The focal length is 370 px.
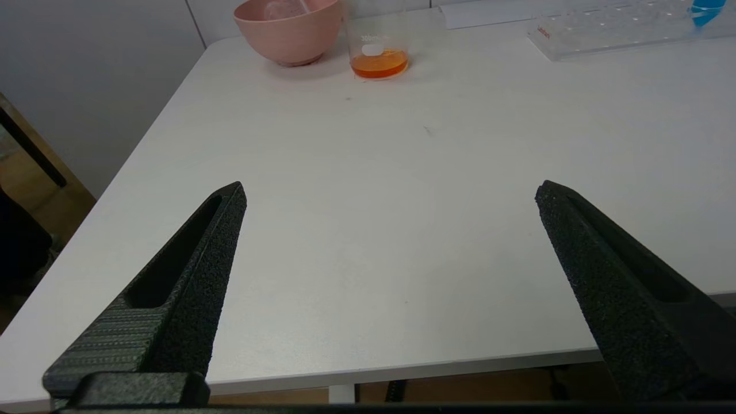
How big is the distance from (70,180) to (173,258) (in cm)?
223.5

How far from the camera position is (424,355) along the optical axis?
0.210 meters

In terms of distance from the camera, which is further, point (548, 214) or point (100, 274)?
point (100, 274)

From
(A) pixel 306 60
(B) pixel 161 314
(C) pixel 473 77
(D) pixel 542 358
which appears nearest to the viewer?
(B) pixel 161 314

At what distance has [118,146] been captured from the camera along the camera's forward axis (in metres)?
0.807

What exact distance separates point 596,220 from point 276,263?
0.720 feet

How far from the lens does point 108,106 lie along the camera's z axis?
0.734 m

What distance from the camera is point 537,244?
25.3 cm

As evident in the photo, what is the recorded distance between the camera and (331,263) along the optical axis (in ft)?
0.872

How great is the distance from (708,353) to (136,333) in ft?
0.331

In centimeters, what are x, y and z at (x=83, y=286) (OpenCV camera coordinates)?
(-21.5, 6.3, 28.2)

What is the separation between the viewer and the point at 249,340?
0.231 meters

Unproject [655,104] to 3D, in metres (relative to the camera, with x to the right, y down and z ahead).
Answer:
(0.272, -0.093, 0.342)

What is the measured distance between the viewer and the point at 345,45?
20.71 inches

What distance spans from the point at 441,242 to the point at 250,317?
5.50 inches

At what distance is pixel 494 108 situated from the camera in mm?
371

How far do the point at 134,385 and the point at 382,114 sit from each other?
0.358 metres

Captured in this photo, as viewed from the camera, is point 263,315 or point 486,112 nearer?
point 263,315

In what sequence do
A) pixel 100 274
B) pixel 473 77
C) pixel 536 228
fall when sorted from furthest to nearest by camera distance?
1. pixel 473 77
2. pixel 100 274
3. pixel 536 228

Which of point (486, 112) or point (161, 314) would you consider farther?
point (486, 112)

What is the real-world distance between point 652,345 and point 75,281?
0.355 m

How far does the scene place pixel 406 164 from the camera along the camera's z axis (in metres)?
0.330

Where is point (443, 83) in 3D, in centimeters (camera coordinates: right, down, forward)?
(8.9, -13.6, 41.7)
